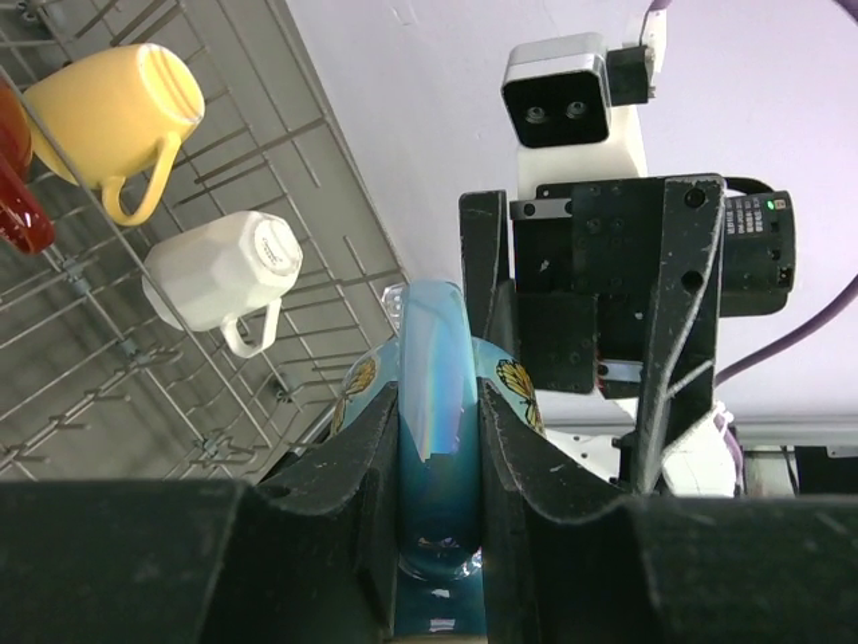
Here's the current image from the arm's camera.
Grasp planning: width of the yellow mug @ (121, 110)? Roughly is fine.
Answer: 11 cm
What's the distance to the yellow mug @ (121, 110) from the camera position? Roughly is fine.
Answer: 35 cm
